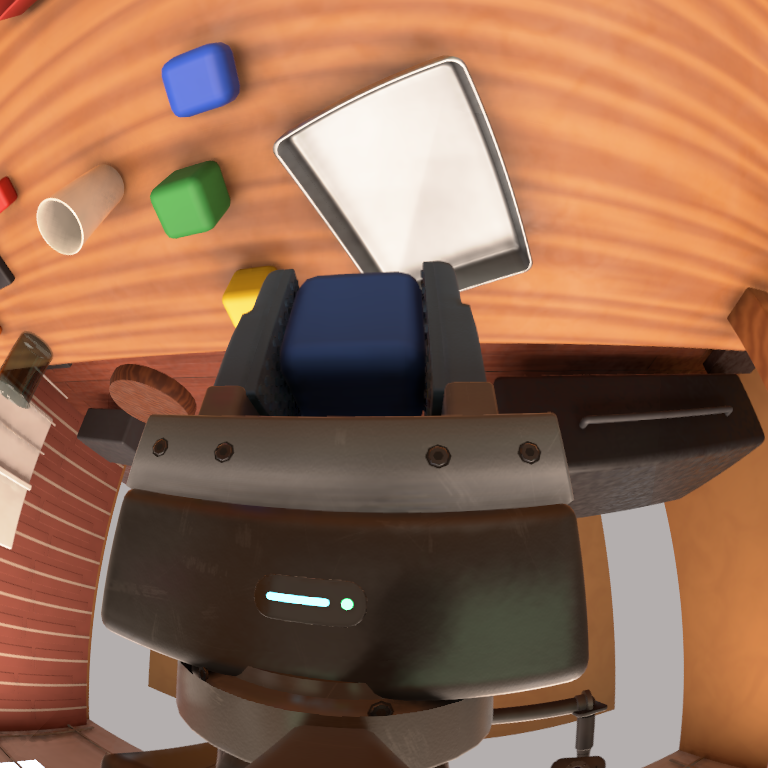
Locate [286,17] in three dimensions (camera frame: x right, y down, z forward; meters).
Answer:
(-0.056, -0.209, 0.116)

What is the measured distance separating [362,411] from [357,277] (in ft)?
0.140

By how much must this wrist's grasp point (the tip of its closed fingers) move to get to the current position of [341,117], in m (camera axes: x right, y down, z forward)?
(-0.018, -0.135, 0.045)

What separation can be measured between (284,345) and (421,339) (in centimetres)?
3.9

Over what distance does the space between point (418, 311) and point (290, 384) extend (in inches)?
1.70

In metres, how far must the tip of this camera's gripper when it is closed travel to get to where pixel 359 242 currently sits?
0.145

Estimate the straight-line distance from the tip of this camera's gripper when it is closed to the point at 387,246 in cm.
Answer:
14.9

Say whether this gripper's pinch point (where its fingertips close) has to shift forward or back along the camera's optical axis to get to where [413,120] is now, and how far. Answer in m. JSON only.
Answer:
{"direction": "forward", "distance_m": 0.046}

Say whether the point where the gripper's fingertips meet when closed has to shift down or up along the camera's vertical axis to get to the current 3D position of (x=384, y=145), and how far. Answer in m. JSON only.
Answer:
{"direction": "up", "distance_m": 0.123}

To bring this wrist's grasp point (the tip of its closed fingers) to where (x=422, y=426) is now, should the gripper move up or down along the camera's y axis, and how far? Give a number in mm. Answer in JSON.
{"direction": "down", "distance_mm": 38}

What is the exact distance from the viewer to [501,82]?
0.149m

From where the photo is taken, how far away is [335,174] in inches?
8.14

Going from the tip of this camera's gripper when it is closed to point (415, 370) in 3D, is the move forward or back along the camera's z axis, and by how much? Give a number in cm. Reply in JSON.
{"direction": "back", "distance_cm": 3.4}

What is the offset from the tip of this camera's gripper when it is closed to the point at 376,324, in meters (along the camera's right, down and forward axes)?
(0.006, 0.013, -0.032)

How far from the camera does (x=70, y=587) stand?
5.965 feet

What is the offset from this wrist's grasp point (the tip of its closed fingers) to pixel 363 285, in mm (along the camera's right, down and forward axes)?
(1, -1, -21)

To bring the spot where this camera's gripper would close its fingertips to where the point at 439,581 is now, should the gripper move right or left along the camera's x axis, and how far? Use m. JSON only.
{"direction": "right", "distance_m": 0.017}

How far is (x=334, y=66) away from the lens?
146 millimetres

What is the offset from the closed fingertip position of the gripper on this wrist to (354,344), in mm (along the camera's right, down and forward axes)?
(0, 19, -35)

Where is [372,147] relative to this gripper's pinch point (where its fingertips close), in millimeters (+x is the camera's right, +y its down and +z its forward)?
(0, -122, 63)
